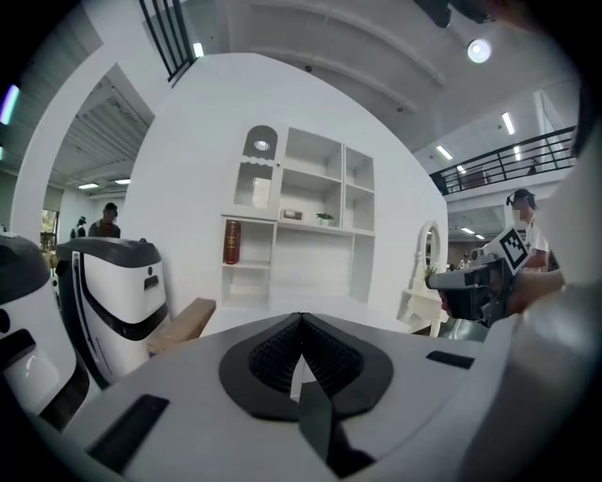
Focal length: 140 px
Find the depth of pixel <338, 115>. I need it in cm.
The depth is 118.5 cm.

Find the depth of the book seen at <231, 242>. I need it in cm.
The depth is 68.5 cm.

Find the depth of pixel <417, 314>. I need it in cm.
The depth is 114.7 cm.

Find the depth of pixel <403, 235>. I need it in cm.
The depth is 133.9 cm.

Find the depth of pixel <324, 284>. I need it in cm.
The depth is 110.9 cm.

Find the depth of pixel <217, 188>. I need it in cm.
The depth is 92.3 cm.

